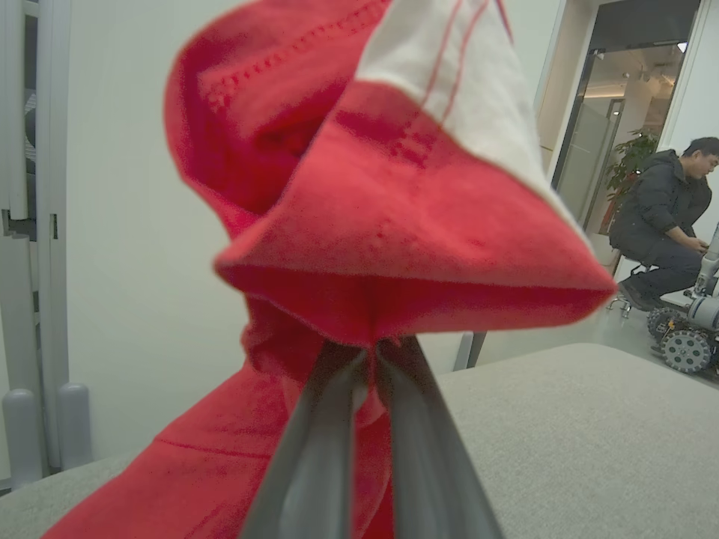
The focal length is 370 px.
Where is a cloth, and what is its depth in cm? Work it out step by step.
Location: (666, 201)
Endpoints: (637, 259), (683, 172)
Apparent size = √((683 − 637)² + (259 − 172)²) = 98 px
Actual size ≈ 58.1 cm
Distance from the camera = focal length × actual size / apparent size = 370 × 58.1 / 98 = 219.4 cm
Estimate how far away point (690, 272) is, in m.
2.051
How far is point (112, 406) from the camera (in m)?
0.598
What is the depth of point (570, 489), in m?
0.346
